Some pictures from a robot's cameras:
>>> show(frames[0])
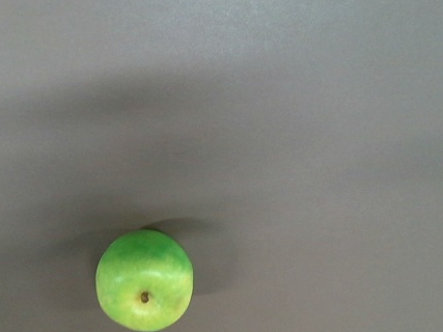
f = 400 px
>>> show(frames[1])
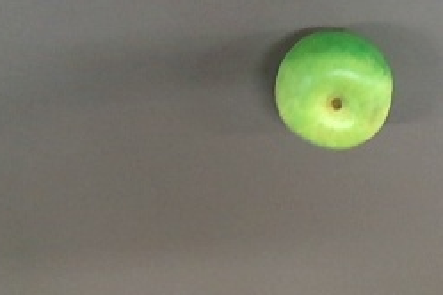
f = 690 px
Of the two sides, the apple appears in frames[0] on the left.
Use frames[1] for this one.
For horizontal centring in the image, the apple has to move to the left.
